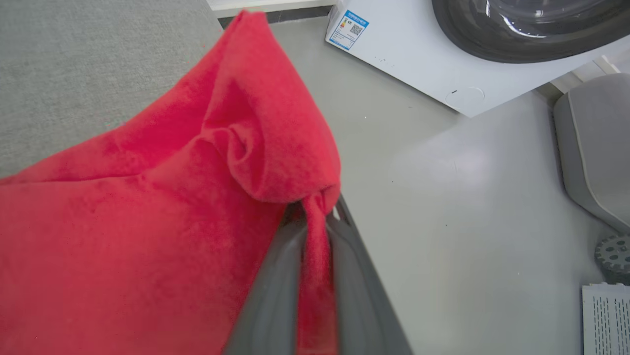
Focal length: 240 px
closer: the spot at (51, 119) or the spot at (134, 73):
the spot at (51, 119)
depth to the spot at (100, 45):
6.7 inches
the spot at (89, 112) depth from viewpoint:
6.0 inches
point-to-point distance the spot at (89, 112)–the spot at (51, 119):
0.8 inches
